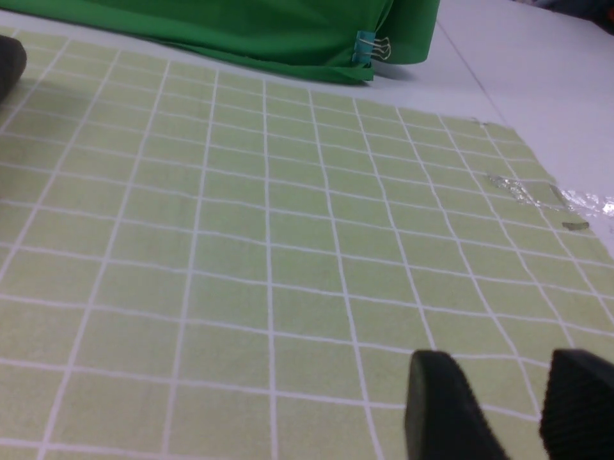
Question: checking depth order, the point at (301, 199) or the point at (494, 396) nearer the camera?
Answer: the point at (494, 396)

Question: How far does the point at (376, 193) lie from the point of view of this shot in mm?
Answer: 458mm

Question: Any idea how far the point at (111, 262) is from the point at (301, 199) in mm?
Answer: 152mm

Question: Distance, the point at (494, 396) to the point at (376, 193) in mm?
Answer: 194mm

